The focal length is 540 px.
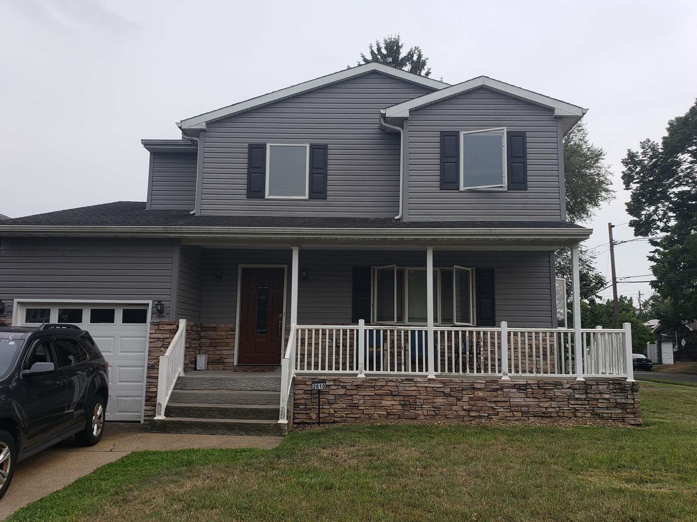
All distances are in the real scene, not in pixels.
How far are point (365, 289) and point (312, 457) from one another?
4.76 meters

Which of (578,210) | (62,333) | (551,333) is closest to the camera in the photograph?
(62,333)

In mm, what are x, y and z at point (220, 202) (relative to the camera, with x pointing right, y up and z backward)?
(-2702, 1240, -11349)

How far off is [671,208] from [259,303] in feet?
86.5

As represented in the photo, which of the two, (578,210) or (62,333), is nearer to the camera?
(62,333)

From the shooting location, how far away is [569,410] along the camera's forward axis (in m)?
8.66

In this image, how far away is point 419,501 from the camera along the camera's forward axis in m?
4.75

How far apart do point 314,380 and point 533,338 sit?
3.60 meters

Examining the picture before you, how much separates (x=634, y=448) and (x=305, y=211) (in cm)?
721

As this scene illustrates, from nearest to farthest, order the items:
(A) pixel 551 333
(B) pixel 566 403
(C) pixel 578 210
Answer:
(B) pixel 566 403 < (A) pixel 551 333 < (C) pixel 578 210

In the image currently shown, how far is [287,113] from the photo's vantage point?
38.3 feet

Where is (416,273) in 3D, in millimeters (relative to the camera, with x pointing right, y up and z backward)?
(1357, -257, -10774)

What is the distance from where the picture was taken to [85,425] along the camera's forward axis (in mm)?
6824

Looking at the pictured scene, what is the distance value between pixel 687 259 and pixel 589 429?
20.8 m

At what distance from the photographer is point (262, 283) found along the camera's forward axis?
10931 millimetres

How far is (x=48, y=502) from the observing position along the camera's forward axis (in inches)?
190

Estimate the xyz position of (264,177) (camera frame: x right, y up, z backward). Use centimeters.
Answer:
(-176, 176, -1136)

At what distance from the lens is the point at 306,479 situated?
5418mm

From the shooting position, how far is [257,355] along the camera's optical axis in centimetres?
1073

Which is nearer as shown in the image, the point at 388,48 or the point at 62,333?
the point at 62,333

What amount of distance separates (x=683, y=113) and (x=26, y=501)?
3271 cm

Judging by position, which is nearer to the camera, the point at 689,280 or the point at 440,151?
the point at 440,151

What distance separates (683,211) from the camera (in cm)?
2816
